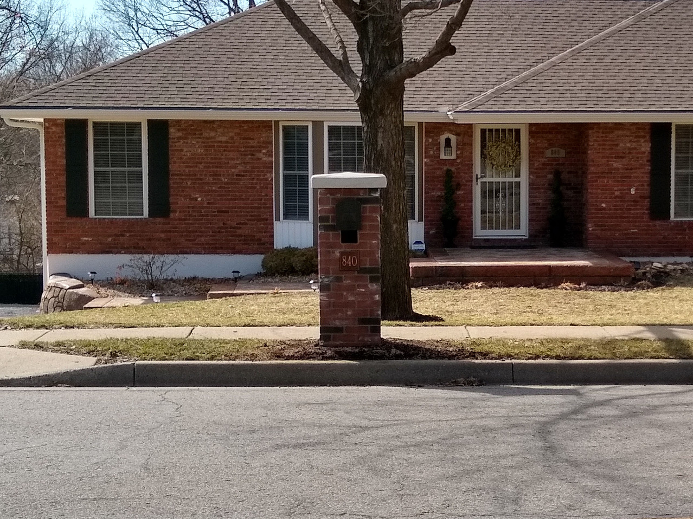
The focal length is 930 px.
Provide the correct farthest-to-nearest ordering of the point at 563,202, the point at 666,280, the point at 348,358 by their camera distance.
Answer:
the point at 563,202 → the point at 666,280 → the point at 348,358

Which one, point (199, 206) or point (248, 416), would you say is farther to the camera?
point (199, 206)

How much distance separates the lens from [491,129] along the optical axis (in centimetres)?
1719

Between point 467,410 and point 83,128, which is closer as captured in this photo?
point 467,410

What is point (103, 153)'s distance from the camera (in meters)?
16.3

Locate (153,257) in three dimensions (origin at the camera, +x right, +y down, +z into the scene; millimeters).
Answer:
(-3366, -43, 16313)

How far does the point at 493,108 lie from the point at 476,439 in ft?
34.8

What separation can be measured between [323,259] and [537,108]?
847cm

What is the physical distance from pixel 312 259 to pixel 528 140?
15.4 feet

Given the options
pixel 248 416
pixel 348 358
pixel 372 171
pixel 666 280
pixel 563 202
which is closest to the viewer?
pixel 248 416

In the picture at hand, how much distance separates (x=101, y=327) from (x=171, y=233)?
607 cm

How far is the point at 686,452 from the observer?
19.2ft

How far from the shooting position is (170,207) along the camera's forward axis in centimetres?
1636

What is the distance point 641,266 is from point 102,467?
1168 centimetres

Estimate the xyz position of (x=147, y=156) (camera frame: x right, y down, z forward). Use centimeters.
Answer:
(-347, -180, 1627)

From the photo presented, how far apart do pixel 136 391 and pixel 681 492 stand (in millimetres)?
4584

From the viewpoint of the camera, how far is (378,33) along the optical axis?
10.3 metres

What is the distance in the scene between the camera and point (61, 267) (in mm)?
16422

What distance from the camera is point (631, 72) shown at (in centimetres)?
1712

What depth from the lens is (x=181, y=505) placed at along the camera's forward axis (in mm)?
4887

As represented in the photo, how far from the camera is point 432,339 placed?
9398 mm

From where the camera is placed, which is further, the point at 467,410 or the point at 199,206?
the point at 199,206

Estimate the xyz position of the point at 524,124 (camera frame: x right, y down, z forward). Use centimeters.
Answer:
(324, -246, 1706)
